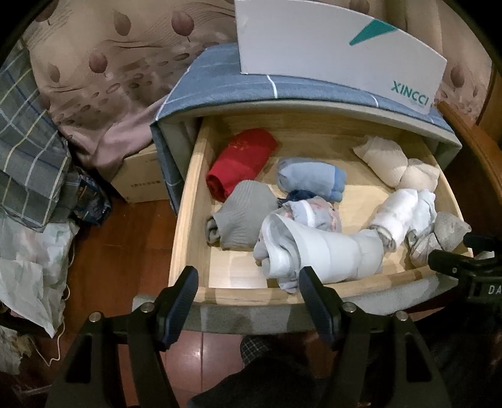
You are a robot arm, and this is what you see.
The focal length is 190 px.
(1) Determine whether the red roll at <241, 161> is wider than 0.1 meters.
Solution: Nope
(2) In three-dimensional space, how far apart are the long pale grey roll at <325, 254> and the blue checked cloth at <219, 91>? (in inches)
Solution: 7.3 inches
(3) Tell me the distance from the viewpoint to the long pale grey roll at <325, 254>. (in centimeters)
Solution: 12.8 centimeters
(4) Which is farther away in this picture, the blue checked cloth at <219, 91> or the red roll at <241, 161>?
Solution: The red roll
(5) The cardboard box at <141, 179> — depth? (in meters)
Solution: 0.557 meters
